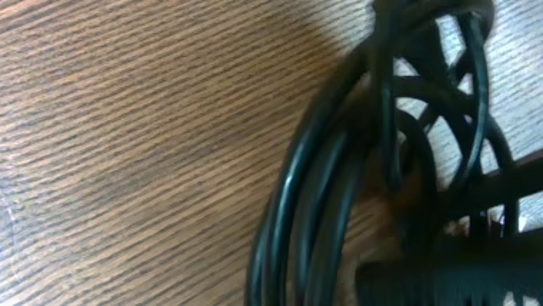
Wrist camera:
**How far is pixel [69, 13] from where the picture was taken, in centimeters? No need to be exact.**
It's roughly 13 cm from the lens.

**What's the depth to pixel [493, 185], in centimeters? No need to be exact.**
Estimated at 13 cm.

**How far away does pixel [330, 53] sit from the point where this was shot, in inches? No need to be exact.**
The depth is 6 in.

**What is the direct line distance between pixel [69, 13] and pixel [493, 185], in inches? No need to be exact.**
Close to 5 in.

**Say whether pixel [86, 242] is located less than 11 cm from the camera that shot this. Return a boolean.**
False

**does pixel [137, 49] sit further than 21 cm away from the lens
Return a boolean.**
False

